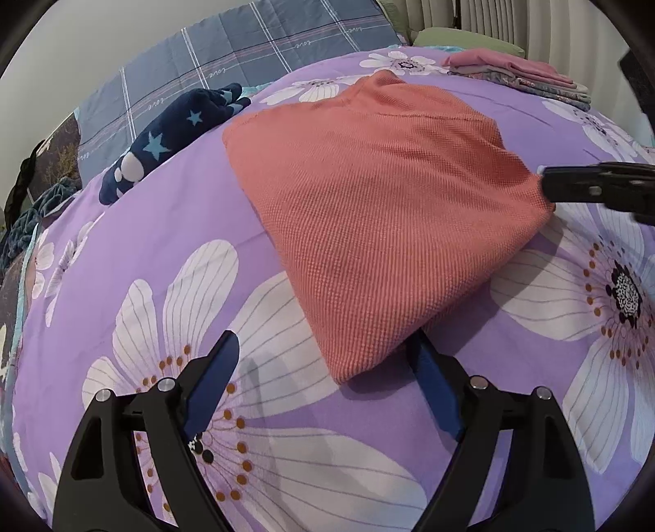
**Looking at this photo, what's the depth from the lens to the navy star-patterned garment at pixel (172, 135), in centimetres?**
31.9

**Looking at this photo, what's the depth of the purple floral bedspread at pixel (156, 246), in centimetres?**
20.1

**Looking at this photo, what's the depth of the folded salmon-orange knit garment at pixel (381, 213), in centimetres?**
12.6

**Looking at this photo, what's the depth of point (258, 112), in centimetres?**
23.2

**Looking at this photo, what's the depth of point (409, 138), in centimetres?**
15.3

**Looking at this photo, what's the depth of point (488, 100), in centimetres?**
21.3

